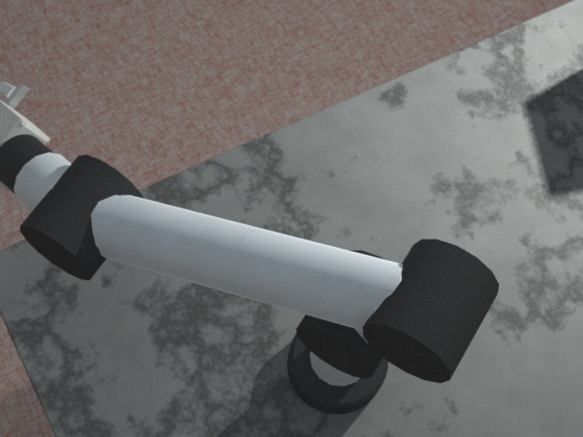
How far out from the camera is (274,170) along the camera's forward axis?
1.091 m

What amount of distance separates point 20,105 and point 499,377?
1.460 meters

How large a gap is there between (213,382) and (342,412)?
0.441ft

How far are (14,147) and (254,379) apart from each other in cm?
33.4

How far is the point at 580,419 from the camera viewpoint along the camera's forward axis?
0.998 meters

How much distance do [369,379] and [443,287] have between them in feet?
0.869

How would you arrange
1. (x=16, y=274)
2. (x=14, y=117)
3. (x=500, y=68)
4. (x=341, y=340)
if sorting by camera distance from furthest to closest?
(x=500, y=68), (x=16, y=274), (x=14, y=117), (x=341, y=340)

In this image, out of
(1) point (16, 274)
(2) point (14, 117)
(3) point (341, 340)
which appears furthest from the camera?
(1) point (16, 274)

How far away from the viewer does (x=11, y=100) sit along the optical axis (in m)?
0.954

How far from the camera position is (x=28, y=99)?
2148 mm

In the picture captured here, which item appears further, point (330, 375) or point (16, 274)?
point (16, 274)

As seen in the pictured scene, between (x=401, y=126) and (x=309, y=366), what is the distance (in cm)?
32.5

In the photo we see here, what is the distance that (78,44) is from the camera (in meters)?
2.219

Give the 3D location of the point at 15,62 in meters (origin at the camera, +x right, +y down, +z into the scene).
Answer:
(-0.627, -0.355, 2.186)

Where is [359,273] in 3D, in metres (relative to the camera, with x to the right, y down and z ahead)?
(0.053, 0.043, 0.751)

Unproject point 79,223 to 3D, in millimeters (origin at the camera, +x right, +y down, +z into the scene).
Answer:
(-181, 4, 823)

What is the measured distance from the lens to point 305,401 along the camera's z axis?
3.203ft

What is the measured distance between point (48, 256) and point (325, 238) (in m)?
0.321

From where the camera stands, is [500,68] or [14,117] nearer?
[14,117]

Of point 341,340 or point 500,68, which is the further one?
point 500,68

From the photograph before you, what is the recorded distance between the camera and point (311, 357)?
956 mm

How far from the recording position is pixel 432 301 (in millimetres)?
718

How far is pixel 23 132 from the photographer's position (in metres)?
0.917
